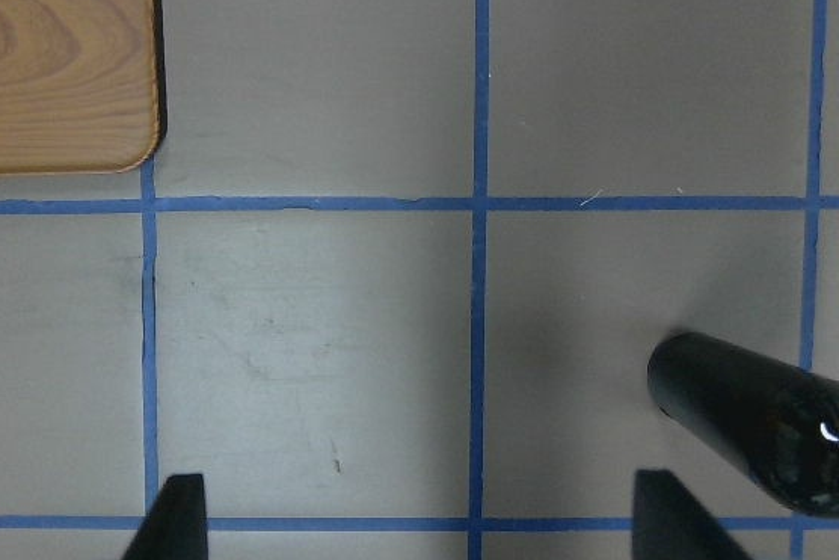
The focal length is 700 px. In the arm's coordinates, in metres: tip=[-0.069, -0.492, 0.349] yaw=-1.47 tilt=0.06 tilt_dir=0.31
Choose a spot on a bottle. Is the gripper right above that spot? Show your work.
Bottle: at (764, 411)
Where the gripper would land: (383, 291)
Gap right in the image ≈ 0.200 m
Gap up in the image ≈ -0.049 m
Image right, in the arm's axes = (cos(yaw), sin(yaw)) = (cos(-1.47), sin(-1.47)) = (0.101, -0.995)
Image up, in the arm's axes = (-sin(yaw), cos(yaw)) = (0.995, 0.101)
Move = gap right × image right + gap up × image up = 0.200 × (0.101, -0.995) + (-0.049) × (0.995, 0.101) = (-0.029, -0.204) m
New position = tip + move = (-0.069, -0.492) + (-0.029, -0.204) = (-0.098, -0.696) m
Length of the move = √((-0.029)² + (-0.204)²) = 0.206 m
Lined up (within 0.02 m)? 0.206 ≥ 0.02, so no
